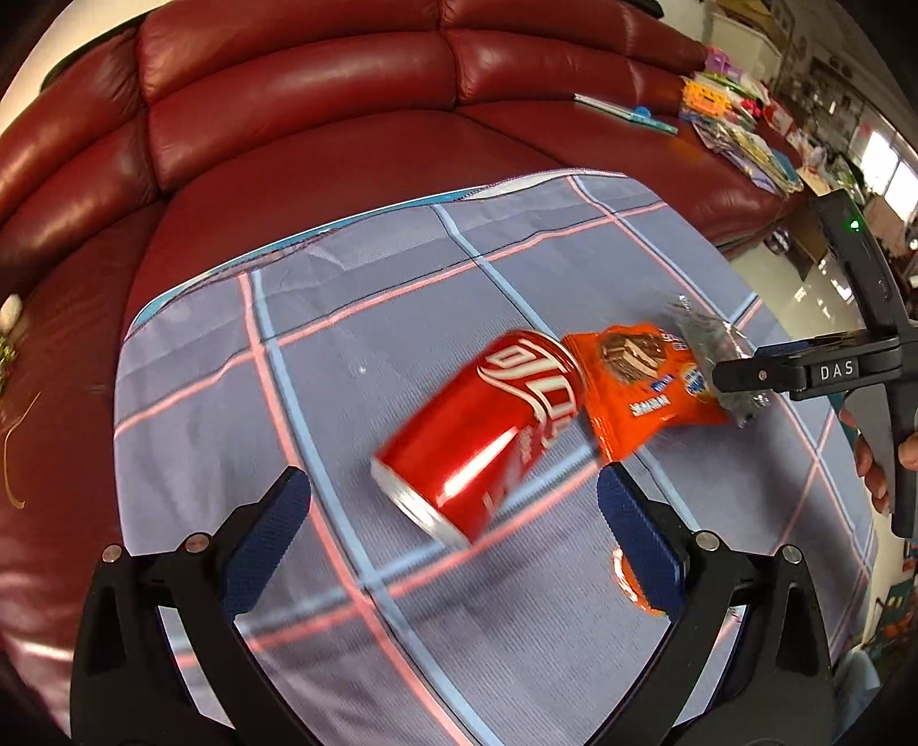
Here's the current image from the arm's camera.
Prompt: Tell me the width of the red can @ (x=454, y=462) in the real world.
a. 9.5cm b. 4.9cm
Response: b.

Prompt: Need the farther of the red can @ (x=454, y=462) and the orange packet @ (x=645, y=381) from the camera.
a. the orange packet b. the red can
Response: a.

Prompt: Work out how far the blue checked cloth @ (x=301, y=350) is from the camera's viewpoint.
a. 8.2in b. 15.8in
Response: a.

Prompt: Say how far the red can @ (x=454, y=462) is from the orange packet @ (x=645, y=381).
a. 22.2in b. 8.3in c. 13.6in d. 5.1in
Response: d.

